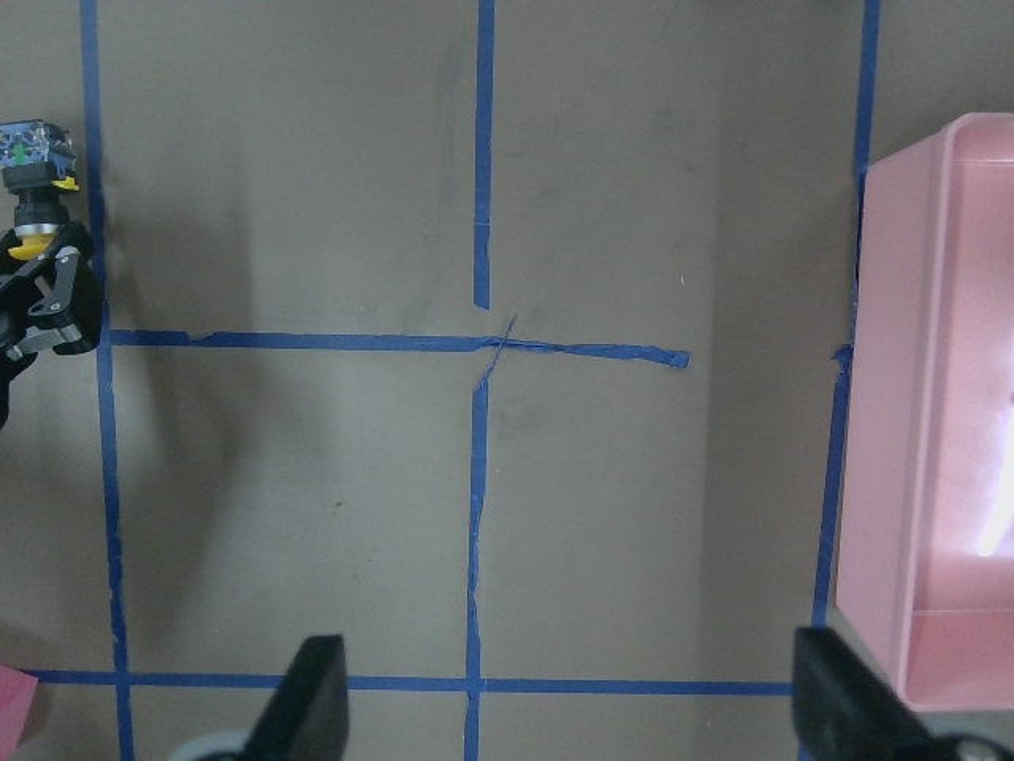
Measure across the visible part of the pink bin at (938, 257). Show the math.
True size ~ 30.8 cm
Edges: (925, 140), (925, 709)
Size in pixels = 709 - 140 = 569 px
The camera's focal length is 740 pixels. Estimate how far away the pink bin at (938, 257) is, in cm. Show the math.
Distance = focal length * true size / size in pixels = 740 * 30.8 / 569 = 40.1 cm
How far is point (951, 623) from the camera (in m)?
0.490
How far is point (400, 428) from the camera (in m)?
0.482
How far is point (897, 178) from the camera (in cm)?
41.5
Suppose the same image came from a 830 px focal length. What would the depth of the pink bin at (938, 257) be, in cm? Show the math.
Distance = focal length * true size / size in pixels = 830 * 30.8 / 569 = 44.9 cm
